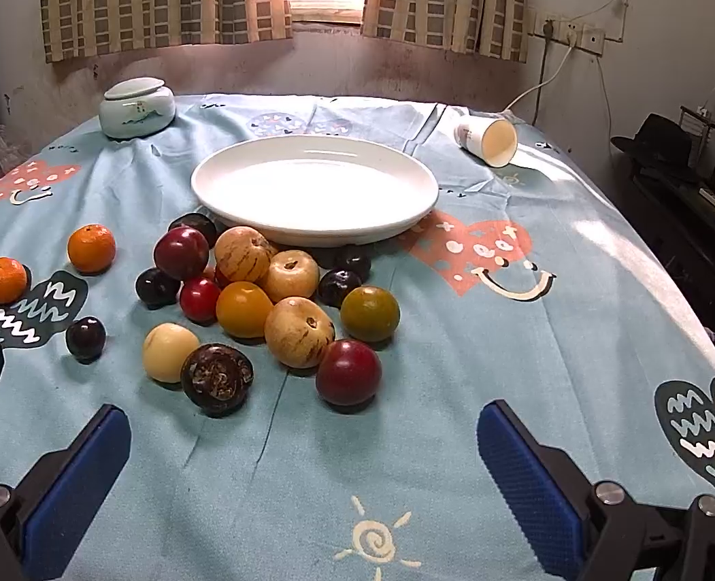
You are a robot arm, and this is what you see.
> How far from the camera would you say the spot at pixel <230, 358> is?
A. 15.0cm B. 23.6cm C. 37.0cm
B
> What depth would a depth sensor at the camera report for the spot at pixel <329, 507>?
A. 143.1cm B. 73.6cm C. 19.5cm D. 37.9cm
C
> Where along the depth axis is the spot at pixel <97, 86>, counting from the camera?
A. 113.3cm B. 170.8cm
A
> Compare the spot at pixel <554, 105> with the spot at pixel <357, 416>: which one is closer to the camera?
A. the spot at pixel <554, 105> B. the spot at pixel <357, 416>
B
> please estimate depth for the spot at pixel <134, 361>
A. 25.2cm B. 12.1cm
A
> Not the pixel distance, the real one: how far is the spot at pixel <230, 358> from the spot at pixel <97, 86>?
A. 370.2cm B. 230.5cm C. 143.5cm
C
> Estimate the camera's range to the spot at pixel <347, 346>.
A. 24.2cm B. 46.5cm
A
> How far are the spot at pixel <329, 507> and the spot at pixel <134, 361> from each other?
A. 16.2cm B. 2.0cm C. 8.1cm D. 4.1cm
A
